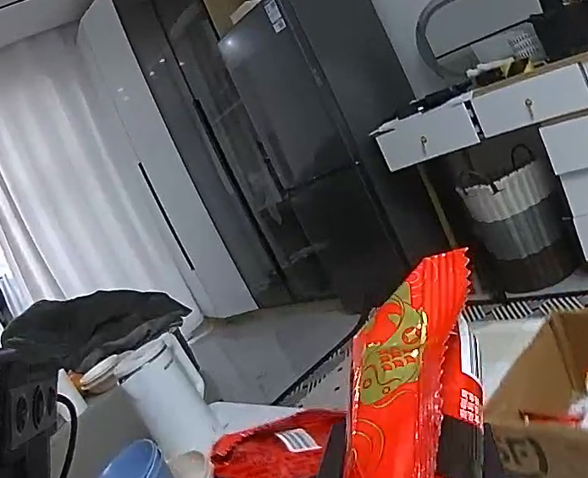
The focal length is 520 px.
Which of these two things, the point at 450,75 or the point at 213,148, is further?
the point at 213,148

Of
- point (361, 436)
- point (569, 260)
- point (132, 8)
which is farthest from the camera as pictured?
point (132, 8)

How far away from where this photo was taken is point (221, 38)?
258.3cm

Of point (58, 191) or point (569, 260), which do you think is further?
point (58, 191)

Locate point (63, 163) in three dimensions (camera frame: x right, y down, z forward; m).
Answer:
(-1.732, -0.590, 3.579)

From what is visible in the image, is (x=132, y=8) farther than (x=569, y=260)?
Yes

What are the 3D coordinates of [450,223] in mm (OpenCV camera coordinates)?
(667, -74, 2167)

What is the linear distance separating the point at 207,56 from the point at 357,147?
117.8 centimetres

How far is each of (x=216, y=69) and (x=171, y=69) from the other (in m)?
0.473

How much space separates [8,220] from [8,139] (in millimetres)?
592

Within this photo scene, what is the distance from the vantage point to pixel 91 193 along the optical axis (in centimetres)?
365.3

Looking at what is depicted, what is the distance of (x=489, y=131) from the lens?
1736mm

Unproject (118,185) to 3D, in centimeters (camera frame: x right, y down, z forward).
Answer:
(-132.8, -42.5, 374.5)

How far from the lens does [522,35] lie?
5.859 ft

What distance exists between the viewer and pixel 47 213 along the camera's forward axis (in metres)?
3.490

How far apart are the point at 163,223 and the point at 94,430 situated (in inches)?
102.45

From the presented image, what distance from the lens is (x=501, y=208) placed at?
1.840 m

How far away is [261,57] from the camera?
242.4 cm

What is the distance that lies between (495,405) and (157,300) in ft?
6.071

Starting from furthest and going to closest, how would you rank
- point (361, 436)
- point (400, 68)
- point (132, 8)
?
point (132, 8) → point (400, 68) → point (361, 436)

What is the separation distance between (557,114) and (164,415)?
147.0 centimetres

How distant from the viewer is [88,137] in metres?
3.680

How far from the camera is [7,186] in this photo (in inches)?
132.33
